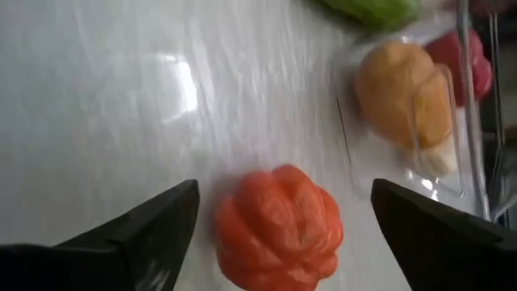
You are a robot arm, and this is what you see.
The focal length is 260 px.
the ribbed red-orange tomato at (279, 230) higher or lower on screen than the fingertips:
lower
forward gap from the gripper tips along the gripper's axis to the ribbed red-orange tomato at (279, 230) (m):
0.020
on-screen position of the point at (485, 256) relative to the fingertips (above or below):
below
